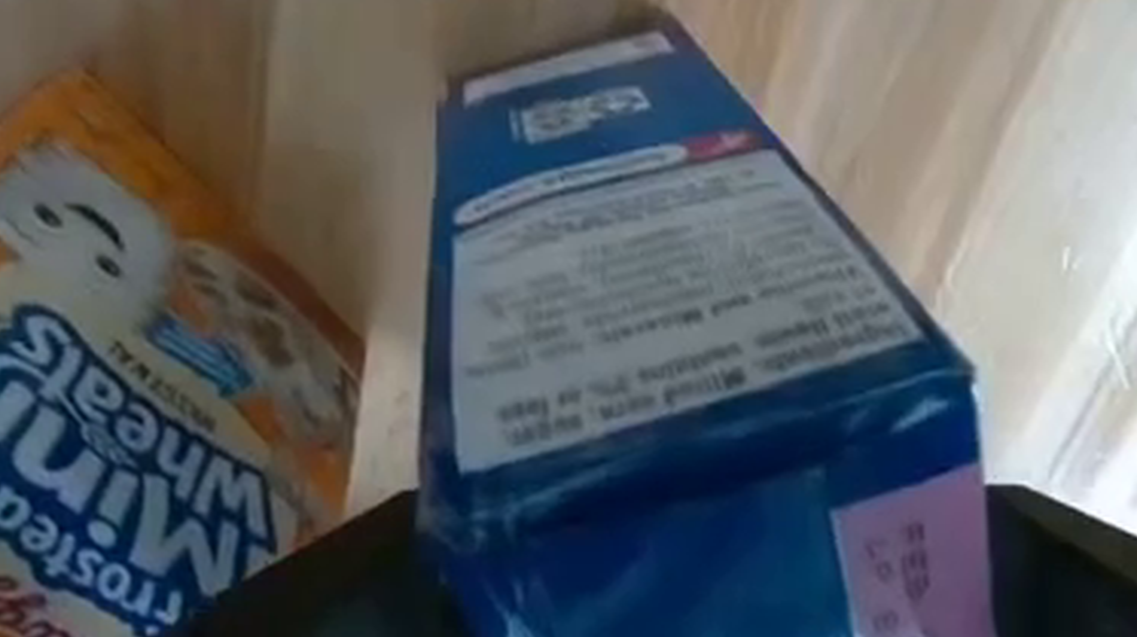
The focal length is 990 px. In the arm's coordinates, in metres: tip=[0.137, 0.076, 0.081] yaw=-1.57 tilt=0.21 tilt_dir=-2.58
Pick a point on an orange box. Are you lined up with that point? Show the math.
Orange box: pixel (4, 443)
Where the gripper would land: (630, 202)
Gap right in the picture ≈ -0.077 m
Gap up in the picture ≈ 0.009 m, after correcting for the viewing angle (in raw pixels, the point is below the landing spot)
Picture right, in the arm's axes = (cos(yaw), sin(yaw)) = (cos(-1.57), sin(-1.57)) = (0.001, -1.000)
Picture up, in the arm's axes = (-sin(yaw), cos(yaw)) = (1.000, 0.001)
Move = gap right * picture right + gap up * picture up = -0.077 * (0.001, -1.000) + 0.009 * (1.000, 0.001) = (0.009, 0.077) m
Target = tip + move = (0.137, 0.076) + (0.009, 0.077) = (0.146, 0.153) m
Length of the move = sqrt(0.009^2 + 0.077^2) = 0.078 m
Lined up (within 0.02 m)? 0.078 >= 0.02, so no
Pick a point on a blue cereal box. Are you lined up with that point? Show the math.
Blue cereal box: pixel (702, 458)
Where the gripper would land: (630, 202)
Gap right in the picture ≈ -0.008 m, after correcting for the viewing angle (in raw pixels, the point is right of the landing spot)
Gap up in the picture ≈ 0.028 m, after correcting for the viewing angle (in raw pixels, the point is below the landing spot)
Picture right, in the arm's axes = (cos(yaw), sin(yaw)) = (cos(-1.57), sin(-1.57)) = (0.001, -1.000)
Picture up, in the arm's axes = (-sin(yaw), cos(yaw)) = (1.000, 0.001)
Move = gap right * picture right + gap up * picture up = -0.008 * (0.001, -1.000) + 0.028 * (1.000, 0.001) = (0.028, 0.008) m
Target = tip + move = (0.137, 0.076) + (0.028, 0.008) = (0.165, 0.084) m
Length of the move = sqrt(0.028^2 + 0.008^2) = 0.029 m
Lined up (within 0.02 m)? 0.029 >= 0.02, so no
